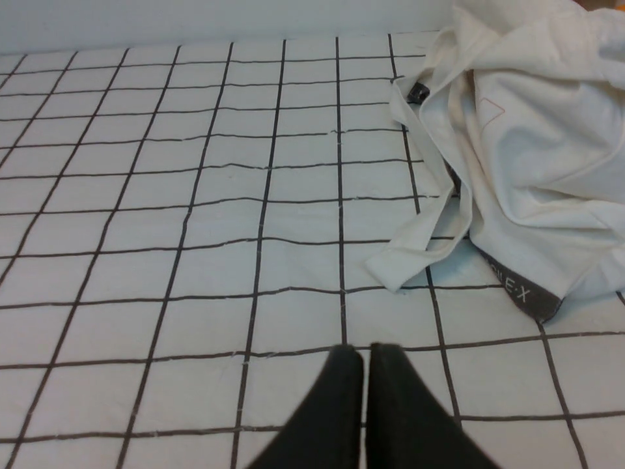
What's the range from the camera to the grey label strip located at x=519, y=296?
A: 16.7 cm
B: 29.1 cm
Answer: B
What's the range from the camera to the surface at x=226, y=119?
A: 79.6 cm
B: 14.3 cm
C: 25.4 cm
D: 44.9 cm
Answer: D
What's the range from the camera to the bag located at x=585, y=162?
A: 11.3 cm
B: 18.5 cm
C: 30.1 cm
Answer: C
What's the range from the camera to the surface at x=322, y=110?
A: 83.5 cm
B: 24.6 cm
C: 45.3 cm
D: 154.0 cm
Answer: C
